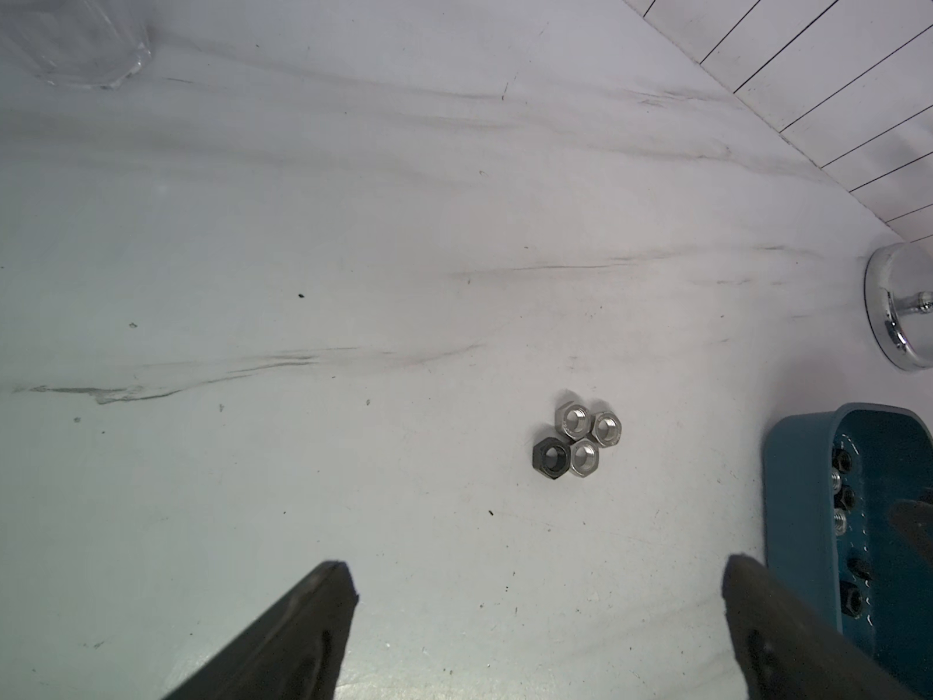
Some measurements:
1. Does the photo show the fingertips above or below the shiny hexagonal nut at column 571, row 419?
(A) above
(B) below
(B)
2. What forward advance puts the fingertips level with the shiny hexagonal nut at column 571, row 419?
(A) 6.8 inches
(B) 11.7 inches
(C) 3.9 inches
(A)
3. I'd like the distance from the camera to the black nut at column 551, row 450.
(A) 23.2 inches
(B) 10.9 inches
(B)
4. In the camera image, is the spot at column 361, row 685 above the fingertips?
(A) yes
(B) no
(B)
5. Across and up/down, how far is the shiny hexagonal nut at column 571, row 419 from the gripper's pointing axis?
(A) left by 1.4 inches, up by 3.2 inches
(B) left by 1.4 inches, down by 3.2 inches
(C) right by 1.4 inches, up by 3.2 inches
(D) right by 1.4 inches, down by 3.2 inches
(D)
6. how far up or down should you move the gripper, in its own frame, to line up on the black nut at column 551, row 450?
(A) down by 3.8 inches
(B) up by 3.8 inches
(A)
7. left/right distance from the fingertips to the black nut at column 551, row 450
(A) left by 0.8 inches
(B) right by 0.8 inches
(B)
